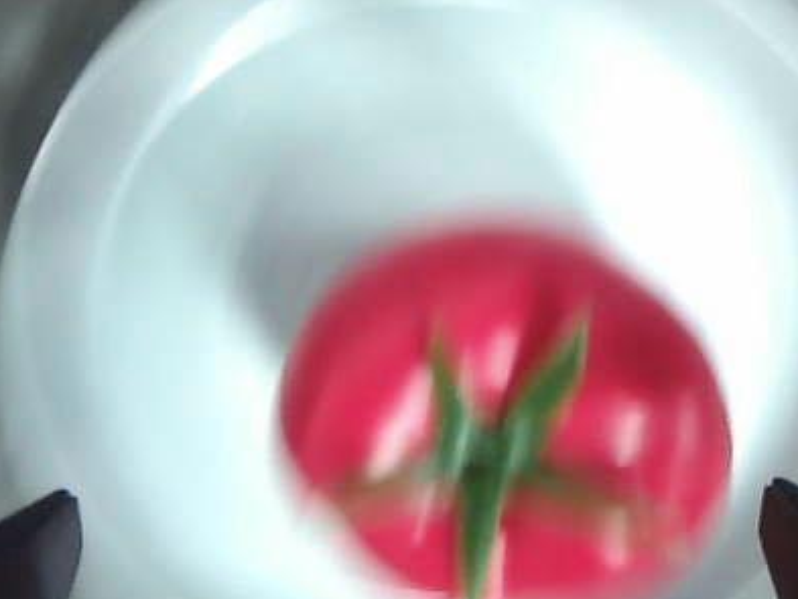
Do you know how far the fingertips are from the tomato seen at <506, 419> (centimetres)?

3.2 cm

